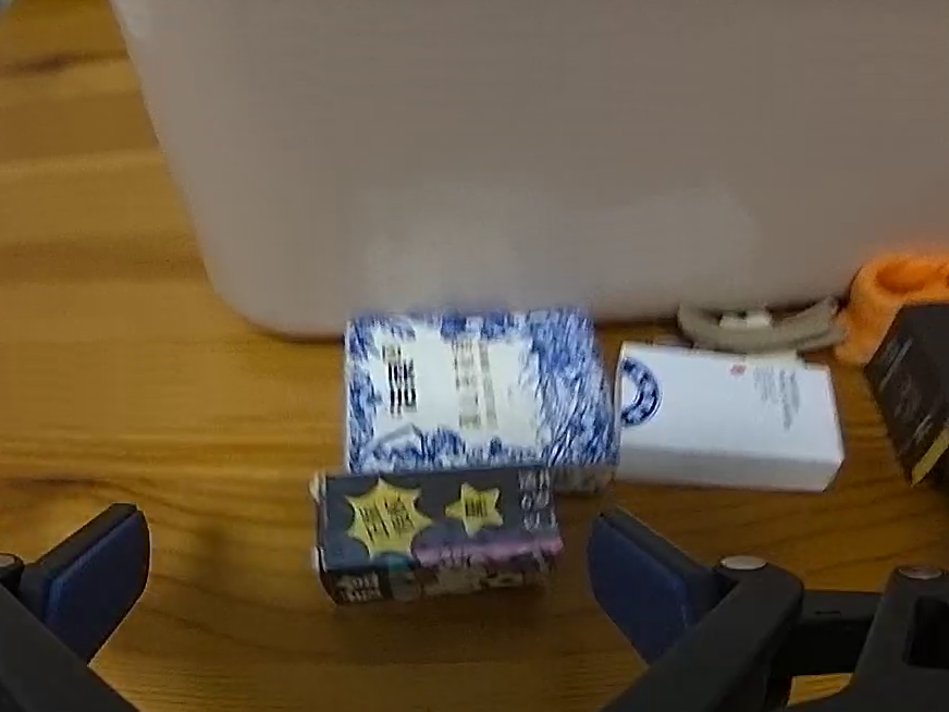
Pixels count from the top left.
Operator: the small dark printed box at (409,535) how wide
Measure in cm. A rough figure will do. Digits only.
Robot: 3
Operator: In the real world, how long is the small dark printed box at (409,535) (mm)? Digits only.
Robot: 51
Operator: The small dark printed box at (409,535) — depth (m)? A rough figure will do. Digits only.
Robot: 0.17
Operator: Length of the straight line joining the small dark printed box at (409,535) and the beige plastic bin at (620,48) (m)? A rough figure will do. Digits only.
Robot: 0.11
